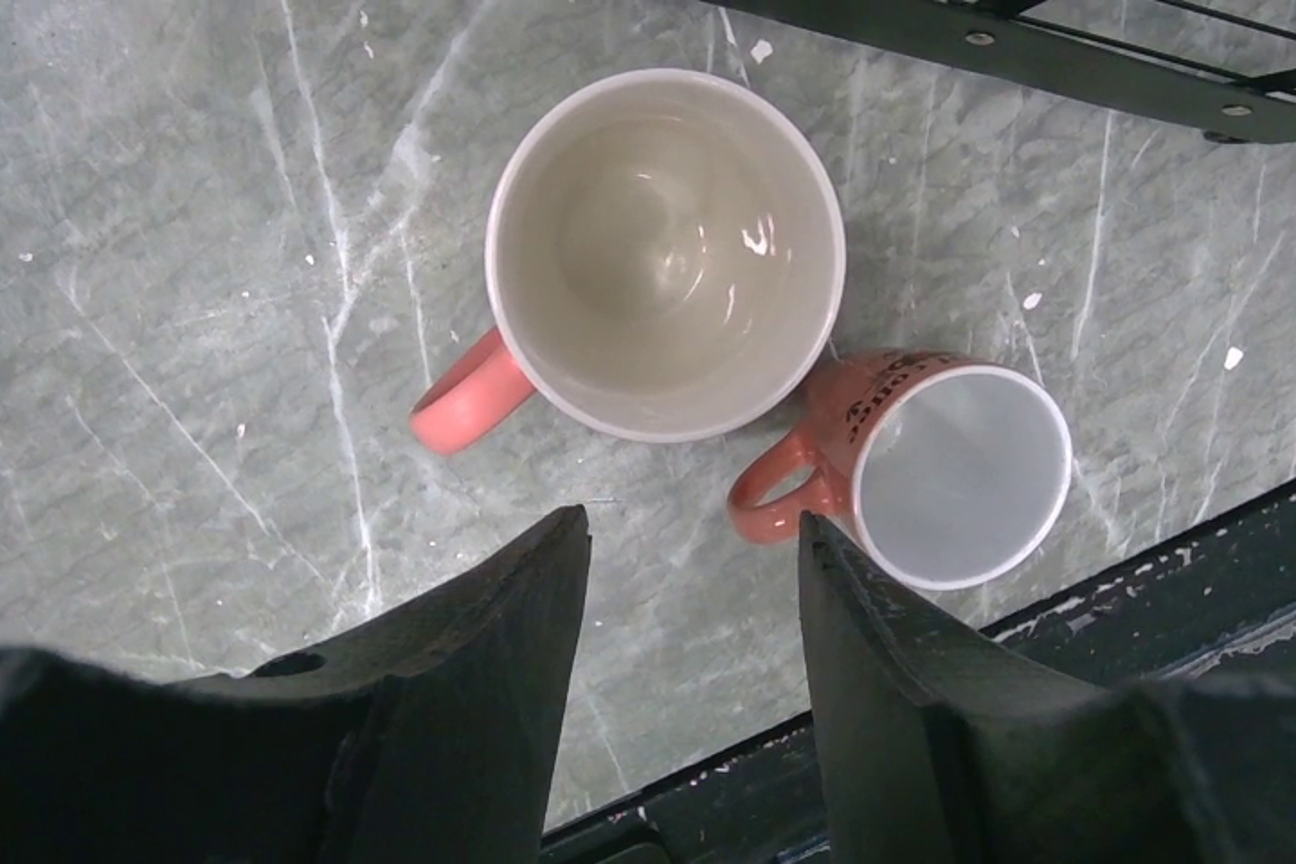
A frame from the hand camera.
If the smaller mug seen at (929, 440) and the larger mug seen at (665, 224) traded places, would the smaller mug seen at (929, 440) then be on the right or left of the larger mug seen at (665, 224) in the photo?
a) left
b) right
a
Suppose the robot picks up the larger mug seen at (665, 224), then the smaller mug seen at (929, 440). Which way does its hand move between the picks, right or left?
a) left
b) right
b
